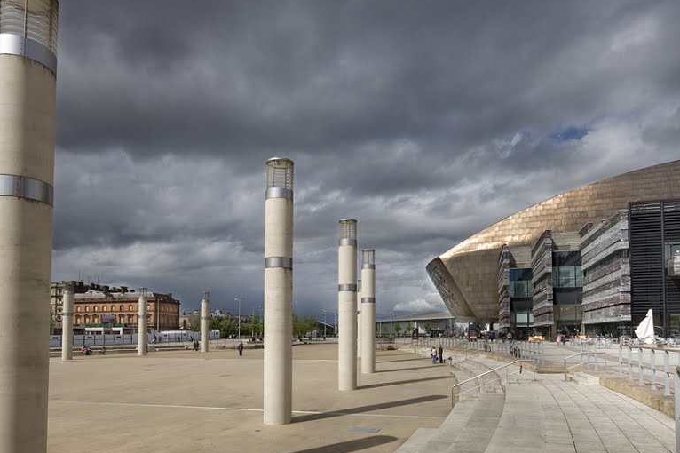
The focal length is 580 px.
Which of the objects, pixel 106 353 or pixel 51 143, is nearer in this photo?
pixel 51 143

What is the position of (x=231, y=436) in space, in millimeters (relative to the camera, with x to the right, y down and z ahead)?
(-2505, 4854, 13188)

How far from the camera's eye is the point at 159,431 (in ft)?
45.9

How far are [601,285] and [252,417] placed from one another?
5952cm

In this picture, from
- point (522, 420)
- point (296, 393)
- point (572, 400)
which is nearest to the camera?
point (522, 420)

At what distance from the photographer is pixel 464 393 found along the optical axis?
18.8 metres

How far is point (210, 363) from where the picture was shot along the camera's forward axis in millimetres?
42227

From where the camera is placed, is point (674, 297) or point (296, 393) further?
point (674, 297)

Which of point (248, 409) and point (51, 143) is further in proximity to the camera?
point (248, 409)

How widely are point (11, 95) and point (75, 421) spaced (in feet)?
37.2

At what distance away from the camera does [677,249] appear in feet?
188

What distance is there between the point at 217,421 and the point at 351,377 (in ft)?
27.9

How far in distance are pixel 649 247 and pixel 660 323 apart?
777cm

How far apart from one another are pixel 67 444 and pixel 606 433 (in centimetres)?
1105

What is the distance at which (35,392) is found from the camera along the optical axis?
23.9ft

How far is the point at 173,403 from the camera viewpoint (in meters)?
19.2

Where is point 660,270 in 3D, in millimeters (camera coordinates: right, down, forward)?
(32346, 4470, 57683)

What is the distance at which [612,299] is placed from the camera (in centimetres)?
6078

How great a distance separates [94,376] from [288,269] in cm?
2165

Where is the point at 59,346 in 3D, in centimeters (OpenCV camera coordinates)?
(-3614, 1560, 7453)

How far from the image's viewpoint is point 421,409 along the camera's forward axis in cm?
1724

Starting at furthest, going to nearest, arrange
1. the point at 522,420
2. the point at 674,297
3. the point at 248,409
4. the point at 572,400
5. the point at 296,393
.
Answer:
the point at 674,297
the point at 296,393
the point at 248,409
the point at 572,400
the point at 522,420

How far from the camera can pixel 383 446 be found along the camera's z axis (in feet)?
38.9
